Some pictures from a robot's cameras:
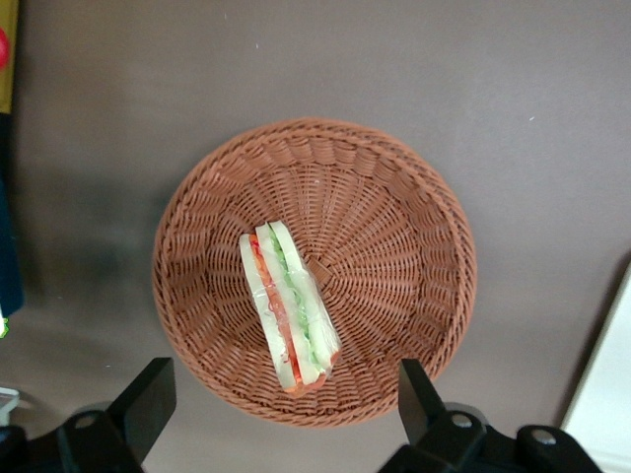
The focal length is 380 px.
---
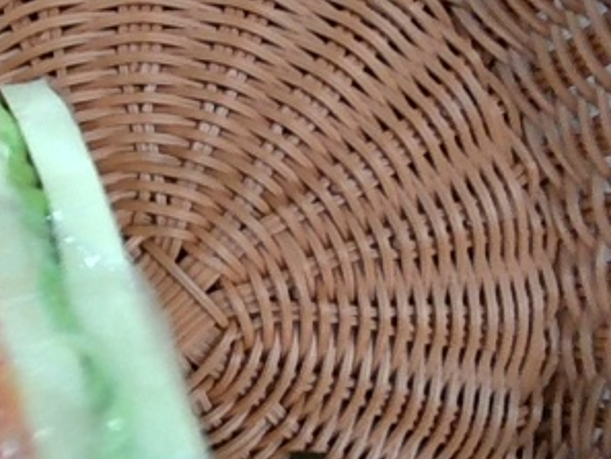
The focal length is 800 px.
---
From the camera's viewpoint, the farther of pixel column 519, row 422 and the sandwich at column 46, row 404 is pixel column 519, row 422.
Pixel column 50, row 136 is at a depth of 16.3 cm.
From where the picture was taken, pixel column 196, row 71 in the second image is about 20.0 cm away.
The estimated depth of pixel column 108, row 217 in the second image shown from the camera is 15.5 cm.
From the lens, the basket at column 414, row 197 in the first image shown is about 34.4 cm away.
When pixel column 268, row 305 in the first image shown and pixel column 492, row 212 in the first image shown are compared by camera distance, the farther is pixel column 492, row 212 in the first image shown.
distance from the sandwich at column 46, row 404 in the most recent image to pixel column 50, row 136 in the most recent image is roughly 6.0 cm
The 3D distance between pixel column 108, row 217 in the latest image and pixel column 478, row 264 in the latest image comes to 10.3 cm.
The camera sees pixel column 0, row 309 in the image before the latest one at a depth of 33.3 cm.
